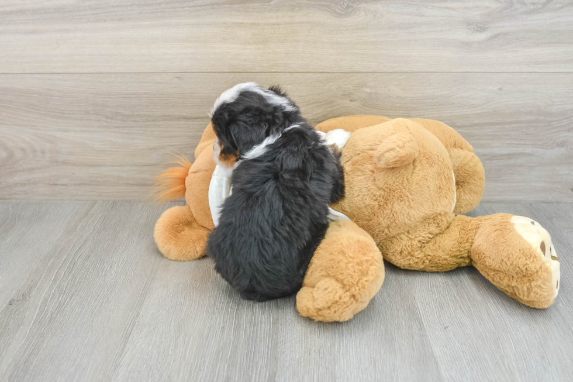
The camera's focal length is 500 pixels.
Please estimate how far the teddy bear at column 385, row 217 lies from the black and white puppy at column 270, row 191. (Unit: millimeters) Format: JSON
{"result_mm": 161}

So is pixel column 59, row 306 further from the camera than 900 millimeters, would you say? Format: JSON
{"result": false}

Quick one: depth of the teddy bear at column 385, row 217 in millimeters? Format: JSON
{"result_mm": 629}

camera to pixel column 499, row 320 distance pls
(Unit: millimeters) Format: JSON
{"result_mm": 584}

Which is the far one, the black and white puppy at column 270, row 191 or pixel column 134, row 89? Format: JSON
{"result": "pixel column 134, row 89"}

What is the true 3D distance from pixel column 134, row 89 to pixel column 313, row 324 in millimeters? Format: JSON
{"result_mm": 449}

